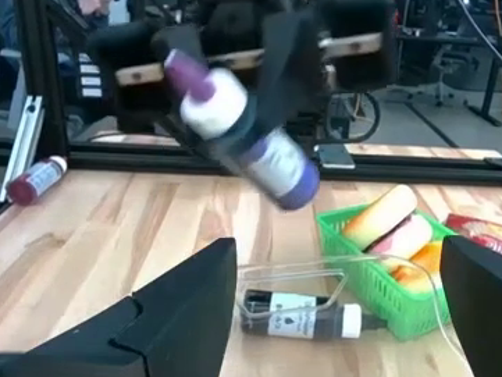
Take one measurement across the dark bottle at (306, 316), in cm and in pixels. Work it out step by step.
True span ≈ 11.4 cm
Edge pixels: (248, 311), (384, 323)
Apparent span = √((384 - 248)² + (323 - 311)²) = 137 px
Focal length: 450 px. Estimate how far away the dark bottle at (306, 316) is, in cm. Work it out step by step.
Distance = focal length × true span / apparent span = 450 × 11.4 / 137 = 37.4 cm
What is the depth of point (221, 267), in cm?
9.1
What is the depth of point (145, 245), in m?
0.492
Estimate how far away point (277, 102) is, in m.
0.242
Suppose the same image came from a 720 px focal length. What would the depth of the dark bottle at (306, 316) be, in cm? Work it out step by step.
Distance = focal length × true span / apparent span = 720 × 11.4 / 137 = 59.9 cm
